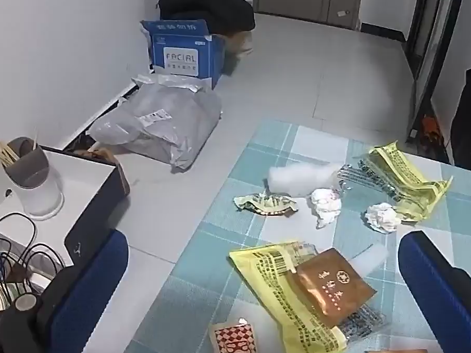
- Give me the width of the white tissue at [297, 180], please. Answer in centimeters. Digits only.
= 3.8
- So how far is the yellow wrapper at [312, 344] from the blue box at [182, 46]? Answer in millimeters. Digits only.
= 1256
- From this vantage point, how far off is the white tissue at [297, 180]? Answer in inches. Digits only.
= 13.7
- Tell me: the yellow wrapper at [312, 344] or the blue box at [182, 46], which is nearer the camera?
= yellow wrapper
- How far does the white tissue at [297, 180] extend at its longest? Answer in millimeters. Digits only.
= 78
